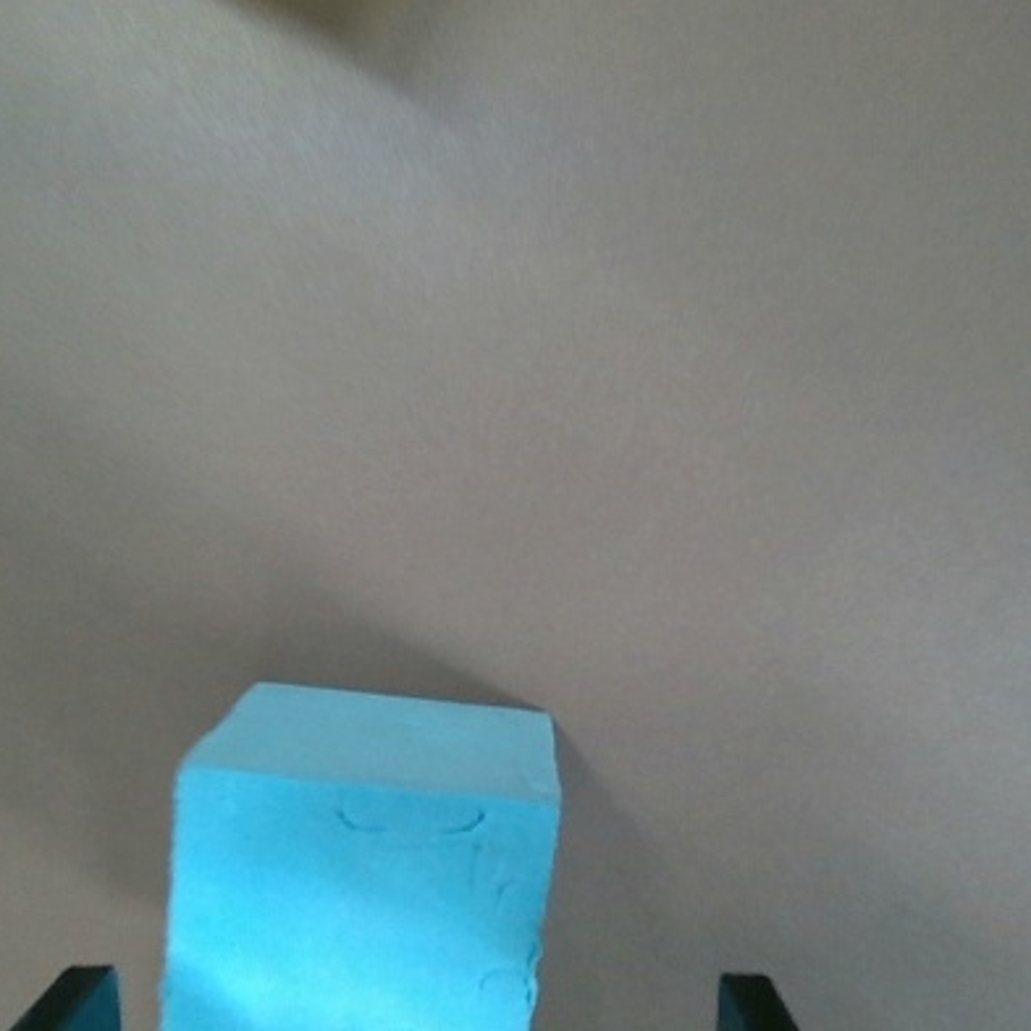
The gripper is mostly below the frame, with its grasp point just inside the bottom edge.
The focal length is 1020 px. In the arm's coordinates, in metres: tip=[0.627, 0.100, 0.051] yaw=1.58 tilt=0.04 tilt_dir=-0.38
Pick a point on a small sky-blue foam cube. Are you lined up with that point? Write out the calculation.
Small sky-blue foam cube: at (358, 919)
Where the gripper would land: (427, 995)
Offset right in the picture ≈ -0.011 m
Offset up in the picture ≈ 0.015 m
Picture right, in the arm's axes = (cos(yaw), sin(yaw)) = (cos(1.58), sin(1.58)) = (-0.009, 1.000)
Picture up, in the arm's axes = (-sin(yaw), cos(yaw)) = (-1.000, -0.009)
Move = offset right · picture right + offset up · picture up = -0.011 · (-0.009, 1.000) + 0.015 · (-1.000, -0.009) = (-0.015, -0.011) m
New position = tip + move = (0.627, 0.100) + (-0.015, -0.011) = (0.612, 0.089) m
Distance to move = √((-0.015)² + (-0.011)²) = 0.019 m
Lined up (within 0.02 m)? 0.019 < 0.02, so yes
